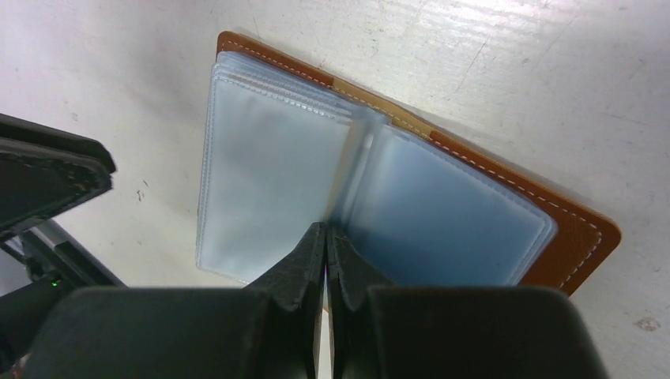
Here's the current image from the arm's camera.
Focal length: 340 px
The distance from the sleeves at column 269, row 174 to point column 516, row 104 is 0.095 m.
Looking at the sleeves at column 269, row 174 and point column 653, row 194, what sits nearer the lens is point column 653, row 194.
From where the picture was taken, point column 103, row 246 is about 0.302 m away.
